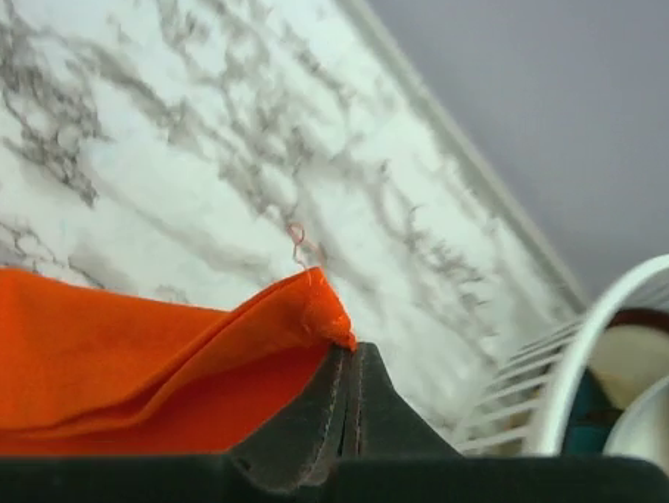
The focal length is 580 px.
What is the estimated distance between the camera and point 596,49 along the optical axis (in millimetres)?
488

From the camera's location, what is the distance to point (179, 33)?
511 millimetres

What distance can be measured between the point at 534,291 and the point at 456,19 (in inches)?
11.05

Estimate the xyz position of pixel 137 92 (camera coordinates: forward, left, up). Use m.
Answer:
(0.474, 0.154, 0.125)

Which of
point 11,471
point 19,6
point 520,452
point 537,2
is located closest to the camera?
point 11,471

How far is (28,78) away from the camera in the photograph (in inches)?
17.34

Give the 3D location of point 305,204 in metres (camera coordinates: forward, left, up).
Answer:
(0.503, 0.024, 0.040)

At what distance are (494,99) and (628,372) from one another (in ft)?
0.962

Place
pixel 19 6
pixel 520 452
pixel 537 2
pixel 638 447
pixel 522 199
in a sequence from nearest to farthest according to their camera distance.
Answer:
pixel 520 452
pixel 638 447
pixel 19 6
pixel 537 2
pixel 522 199

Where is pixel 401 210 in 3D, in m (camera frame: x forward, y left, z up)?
(0.547, -0.064, 0.039)

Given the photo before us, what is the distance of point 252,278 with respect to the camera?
458 millimetres

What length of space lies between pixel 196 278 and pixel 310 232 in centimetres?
10.6

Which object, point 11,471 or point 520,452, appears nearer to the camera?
point 11,471

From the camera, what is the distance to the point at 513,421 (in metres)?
0.396

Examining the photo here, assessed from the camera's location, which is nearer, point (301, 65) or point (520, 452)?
point (520, 452)

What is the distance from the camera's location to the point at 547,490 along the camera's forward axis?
31 mm

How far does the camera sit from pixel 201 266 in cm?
44.4

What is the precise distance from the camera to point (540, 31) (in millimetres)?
514

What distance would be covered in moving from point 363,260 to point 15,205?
0.264 metres

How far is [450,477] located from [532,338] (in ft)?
1.860

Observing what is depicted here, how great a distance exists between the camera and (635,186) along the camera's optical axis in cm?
52.5

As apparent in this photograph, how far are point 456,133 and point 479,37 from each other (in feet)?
0.330
